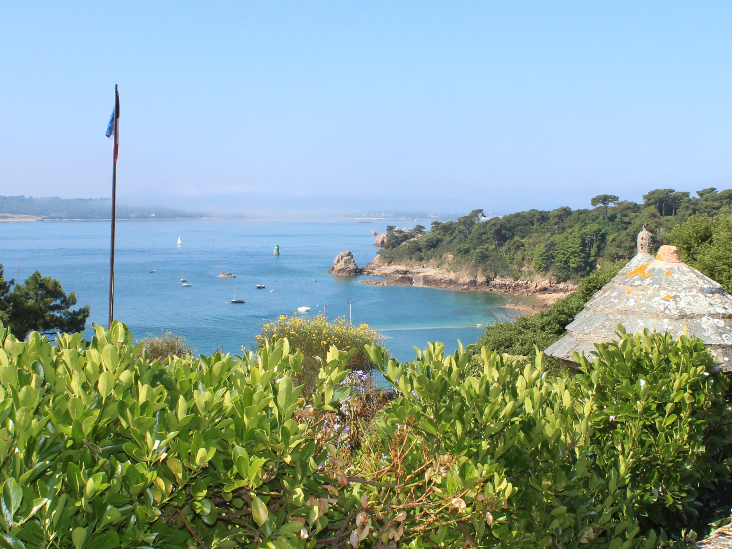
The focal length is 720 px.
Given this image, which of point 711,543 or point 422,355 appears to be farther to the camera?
point 711,543

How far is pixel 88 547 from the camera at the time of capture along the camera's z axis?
176cm

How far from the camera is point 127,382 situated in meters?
2.07

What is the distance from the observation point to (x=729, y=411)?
4340 millimetres

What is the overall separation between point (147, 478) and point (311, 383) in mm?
9550

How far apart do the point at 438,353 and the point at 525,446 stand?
1.66ft

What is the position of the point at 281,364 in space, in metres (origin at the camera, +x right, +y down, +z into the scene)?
(-0.30, 0.32, 2.60)

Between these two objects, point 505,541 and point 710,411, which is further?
point 710,411

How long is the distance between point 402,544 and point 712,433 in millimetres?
2506

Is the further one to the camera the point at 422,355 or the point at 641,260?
the point at 641,260

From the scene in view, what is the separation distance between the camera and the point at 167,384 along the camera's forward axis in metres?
2.31

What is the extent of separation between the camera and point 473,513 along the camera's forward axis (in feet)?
8.45

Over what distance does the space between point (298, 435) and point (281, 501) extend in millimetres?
245

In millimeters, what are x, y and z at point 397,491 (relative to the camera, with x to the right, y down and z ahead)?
(115, 790, 2668)

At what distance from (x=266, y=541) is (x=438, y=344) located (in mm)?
1341

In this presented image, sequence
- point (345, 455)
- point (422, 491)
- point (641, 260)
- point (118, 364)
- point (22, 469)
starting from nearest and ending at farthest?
point (22, 469) → point (118, 364) → point (422, 491) → point (345, 455) → point (641, 260)

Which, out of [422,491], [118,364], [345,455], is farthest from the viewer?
[345,455]

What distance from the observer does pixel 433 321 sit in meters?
77.0

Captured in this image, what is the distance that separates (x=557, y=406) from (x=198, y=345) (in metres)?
59.9

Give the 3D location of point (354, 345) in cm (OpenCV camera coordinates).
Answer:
(-31, 185, 1898)

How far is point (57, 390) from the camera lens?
7.06 feet

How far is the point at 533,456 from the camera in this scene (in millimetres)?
2959

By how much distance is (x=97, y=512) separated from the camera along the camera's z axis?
1812mm
